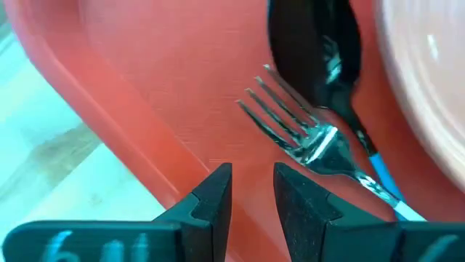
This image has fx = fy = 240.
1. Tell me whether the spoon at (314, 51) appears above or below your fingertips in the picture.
above
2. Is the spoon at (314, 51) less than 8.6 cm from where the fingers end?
yes
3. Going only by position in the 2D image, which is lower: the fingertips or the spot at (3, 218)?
the spot at (3, 218)
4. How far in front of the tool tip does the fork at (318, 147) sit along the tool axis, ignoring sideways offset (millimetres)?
9 mm
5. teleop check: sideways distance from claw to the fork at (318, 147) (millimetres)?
31 mm to the right
